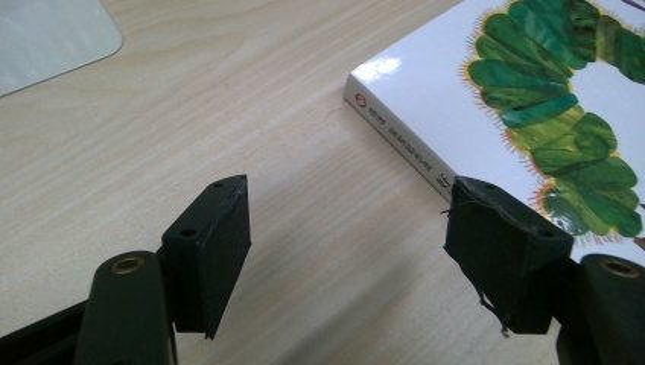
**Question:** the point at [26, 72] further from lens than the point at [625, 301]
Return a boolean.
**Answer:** True

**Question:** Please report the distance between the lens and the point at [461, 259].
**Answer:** 0.091 m.

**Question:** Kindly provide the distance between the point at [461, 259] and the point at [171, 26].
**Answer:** 0.161 m.

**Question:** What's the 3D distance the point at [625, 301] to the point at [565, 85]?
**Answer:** 0.119 m.

